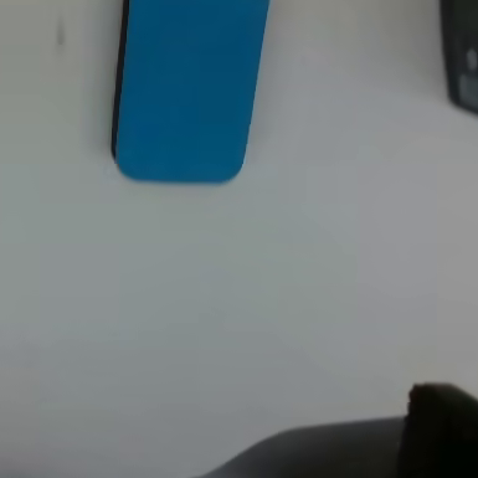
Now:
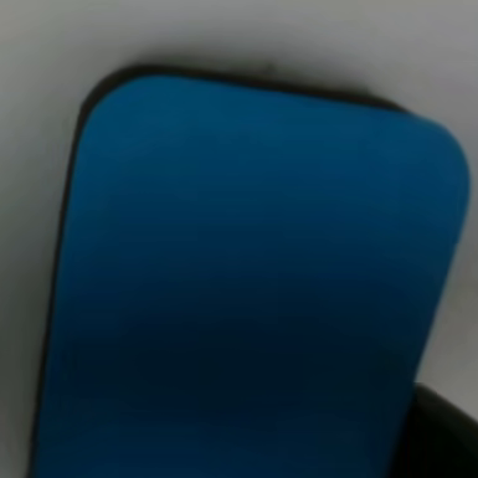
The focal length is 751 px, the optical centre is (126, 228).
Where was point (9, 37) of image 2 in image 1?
out of view
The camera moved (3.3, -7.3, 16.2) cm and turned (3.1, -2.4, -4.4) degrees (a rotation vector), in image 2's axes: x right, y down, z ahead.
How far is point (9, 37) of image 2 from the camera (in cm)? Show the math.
Same point in image 1: out of view, so can't triangulate
Depth by eye ≈ 9.5 cm
